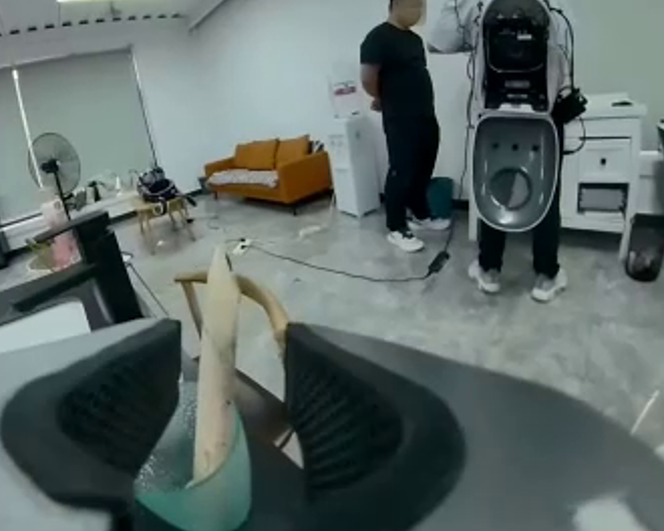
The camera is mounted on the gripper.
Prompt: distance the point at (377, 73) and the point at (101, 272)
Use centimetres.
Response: 190.2 cm

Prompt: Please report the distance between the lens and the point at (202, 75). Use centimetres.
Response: 392.9 cm

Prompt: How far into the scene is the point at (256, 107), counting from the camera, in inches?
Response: 141.0 in

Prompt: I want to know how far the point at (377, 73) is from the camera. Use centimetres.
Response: 168.2 cm

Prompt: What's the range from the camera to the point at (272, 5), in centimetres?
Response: 262.5 cm

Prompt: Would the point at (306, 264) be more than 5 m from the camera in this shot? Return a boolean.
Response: false

